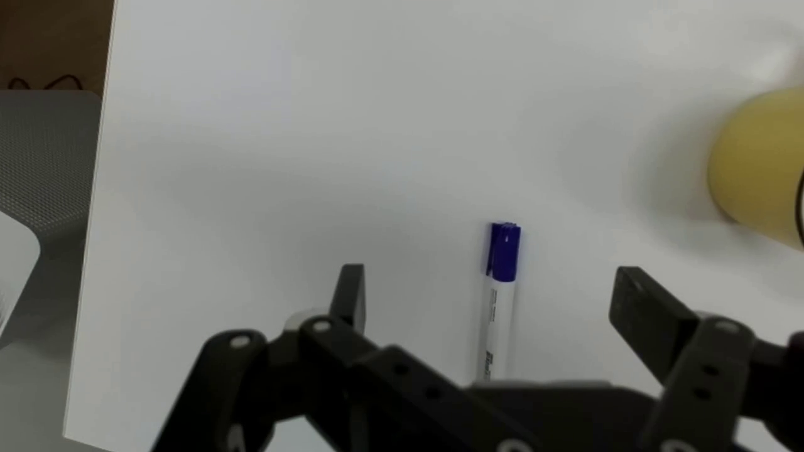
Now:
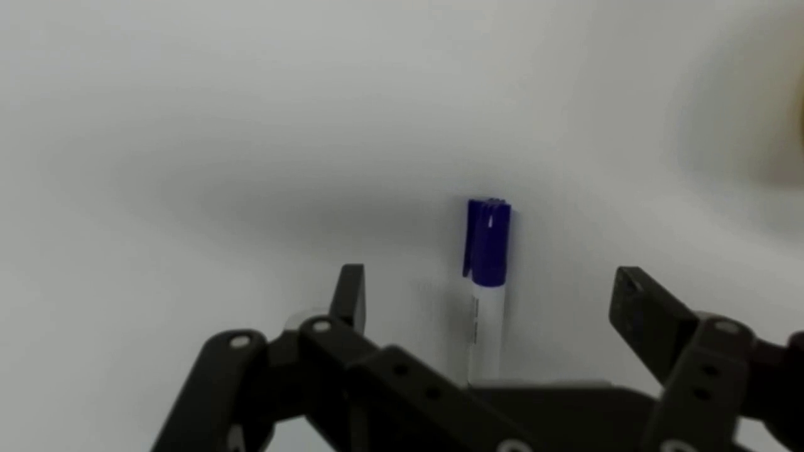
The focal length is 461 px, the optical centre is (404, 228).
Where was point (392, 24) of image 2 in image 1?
[446, 110]
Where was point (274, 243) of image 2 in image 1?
[354, 251]
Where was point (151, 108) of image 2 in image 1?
[277, 156]
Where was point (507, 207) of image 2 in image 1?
[518, 229]
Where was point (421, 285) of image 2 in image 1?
[456, 283]
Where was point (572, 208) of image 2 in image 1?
[561, 232]
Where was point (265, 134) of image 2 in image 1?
[355, 176]
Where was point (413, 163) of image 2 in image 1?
[455, 199]
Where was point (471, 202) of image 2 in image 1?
[493, 224]
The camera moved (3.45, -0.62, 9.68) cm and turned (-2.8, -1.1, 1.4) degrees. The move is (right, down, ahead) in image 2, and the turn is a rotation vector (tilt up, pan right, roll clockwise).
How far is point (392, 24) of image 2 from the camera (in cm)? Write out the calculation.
Match in image 1: (446, 110)
Lens distortion: small
Without the rotation = (446, 110) rotated by (2.8, 1.1, -1.4) degrees = (452, 84)
Shift in x = 452 - 392 = 60 px
Pixels from centre = 452 - 404 = 48 px
Depth = (focal length · move right - pixels from centre · move ahead) / shift = (461 · 3.45 - 48 · 9.68) / 60 = (1590.45 - 464.64) / 60 = 1125.81 / 60 = 18.8 cm
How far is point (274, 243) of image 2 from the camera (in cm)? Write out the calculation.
Match in image 1: (354, 251)
Lens distortion: small
Without the rotation = (354, 251) rotated by (2.8, 1.1, -1.4) degrees = (363, 230)
Shift in x = 363 - 274 = 89 px
Pixels from centre = 363 - 404 = -41 px
Depth = (focal length · move right - pixels from centre · move ahead) / shift = (461 · 3.45 - (-41) · 9.68) / 89 = (1590.45 - (-396.88)) / 89 = 1987.33 / 89 = 22.3 cm
